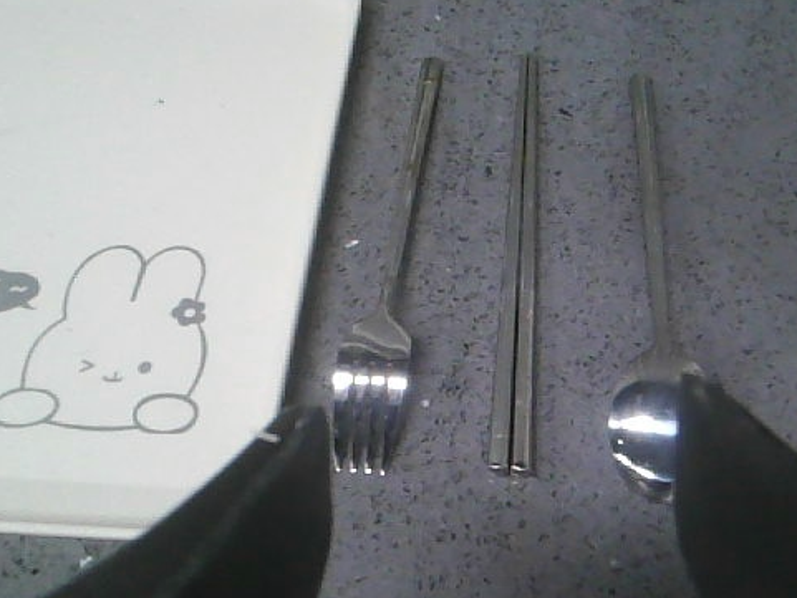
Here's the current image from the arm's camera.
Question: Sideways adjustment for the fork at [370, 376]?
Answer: 0.045 m to the left, more or less.

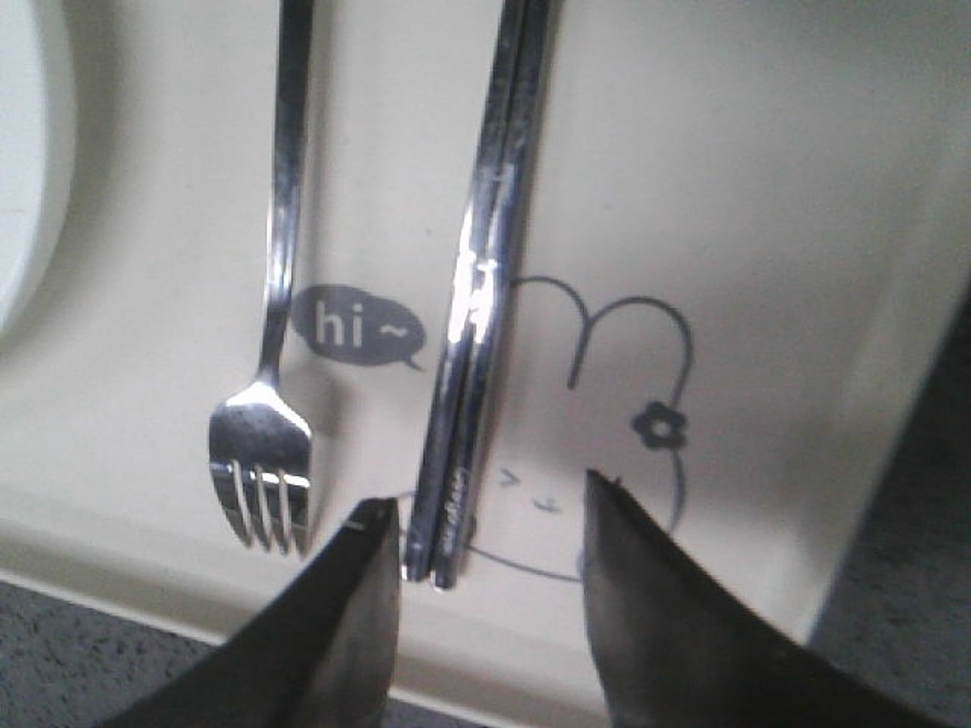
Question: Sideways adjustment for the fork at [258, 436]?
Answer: 0.053 m to the left, more or less.

